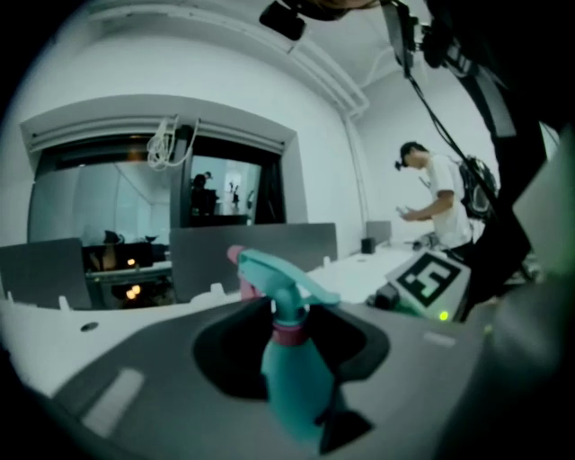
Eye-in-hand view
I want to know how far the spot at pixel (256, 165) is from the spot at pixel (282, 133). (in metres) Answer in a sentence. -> As the crow flies, the spot at pixel (256, 165) to the spot at pixel (282, 133) is 0.455 metres.
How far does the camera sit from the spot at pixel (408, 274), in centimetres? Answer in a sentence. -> The camera sees the spot at pixel (408, 274) at a depth of 11.7 centimetres.
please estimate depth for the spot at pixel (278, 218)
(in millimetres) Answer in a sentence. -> Looking through the camera, the spot at pixel (278, 218) is about 1158 millimetres away.
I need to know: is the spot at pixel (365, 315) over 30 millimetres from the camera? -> yes
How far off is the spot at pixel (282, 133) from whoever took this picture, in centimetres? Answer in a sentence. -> The spot at pixel (282, 133) sits 94.1 centimetres from the camera.
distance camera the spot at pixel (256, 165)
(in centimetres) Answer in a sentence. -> In camera coordinates, the spot at pixel (256, 165) has a depth of 128.1 centimetres.
